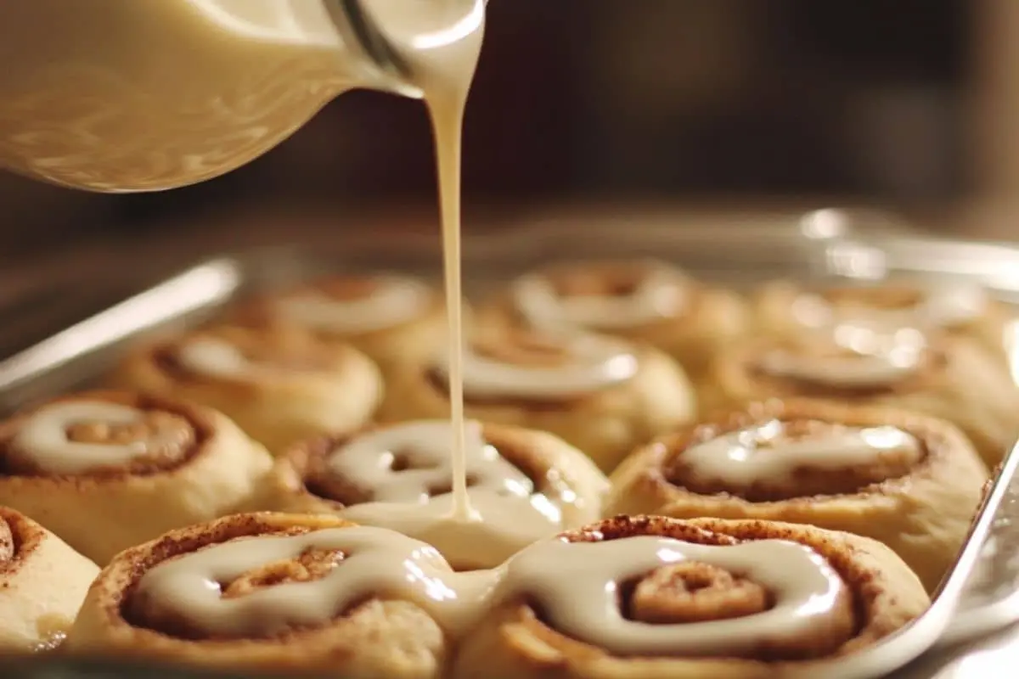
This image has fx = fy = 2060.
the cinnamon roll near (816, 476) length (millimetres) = 78
